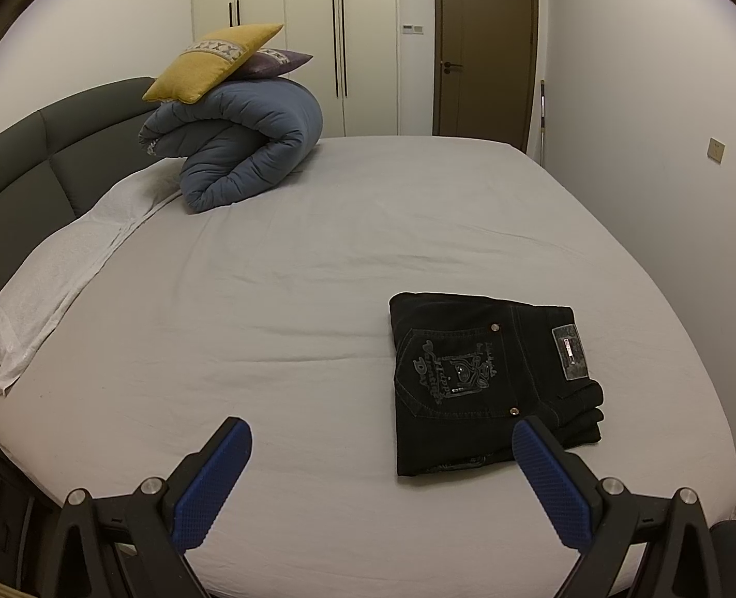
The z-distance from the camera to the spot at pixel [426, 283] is 530 millimetres.
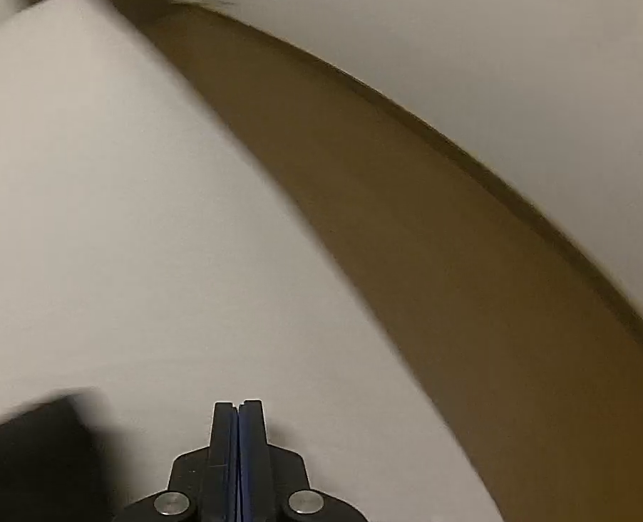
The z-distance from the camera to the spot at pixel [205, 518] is 72 millimetres.
